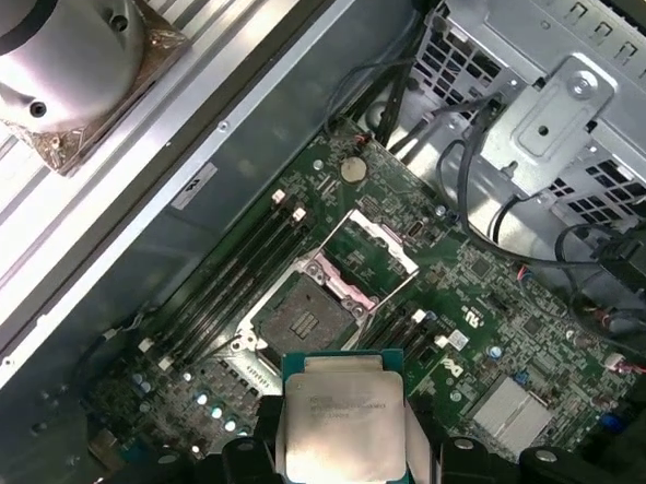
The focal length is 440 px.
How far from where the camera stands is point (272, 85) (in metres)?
0.192

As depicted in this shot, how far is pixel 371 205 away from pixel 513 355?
0.156m

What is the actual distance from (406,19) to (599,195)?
186 mm

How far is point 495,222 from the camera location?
340 mm

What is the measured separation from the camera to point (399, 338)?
32.4 centimetres

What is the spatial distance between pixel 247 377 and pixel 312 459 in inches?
7.24

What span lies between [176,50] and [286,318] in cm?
24.3

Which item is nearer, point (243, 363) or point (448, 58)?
point (448, 58)

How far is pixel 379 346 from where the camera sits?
0.323 metres

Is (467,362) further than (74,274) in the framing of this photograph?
Yes

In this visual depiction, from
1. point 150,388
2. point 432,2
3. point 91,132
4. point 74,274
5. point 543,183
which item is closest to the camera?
point 74,274

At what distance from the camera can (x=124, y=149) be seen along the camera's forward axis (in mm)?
369

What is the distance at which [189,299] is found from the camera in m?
0.329

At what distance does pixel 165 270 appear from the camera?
294 mm

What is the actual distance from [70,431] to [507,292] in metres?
0.314

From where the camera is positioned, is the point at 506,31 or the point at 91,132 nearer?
the point at 506,31

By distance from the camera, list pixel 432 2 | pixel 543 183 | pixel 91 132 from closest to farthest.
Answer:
pixel 543 183, pixel 432 2, pixel 91 132

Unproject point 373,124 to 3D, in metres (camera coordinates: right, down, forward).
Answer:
(0.041, -0.097, 0.358)

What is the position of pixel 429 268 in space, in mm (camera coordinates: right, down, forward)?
(81, 20, 332)

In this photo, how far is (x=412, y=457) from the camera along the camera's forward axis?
138 mm

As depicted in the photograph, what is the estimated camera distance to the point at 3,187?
367 millimetres

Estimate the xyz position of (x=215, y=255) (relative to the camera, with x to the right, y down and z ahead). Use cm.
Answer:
(-8.3, 1.0, 33.4)

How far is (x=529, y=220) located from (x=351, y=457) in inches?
10.50
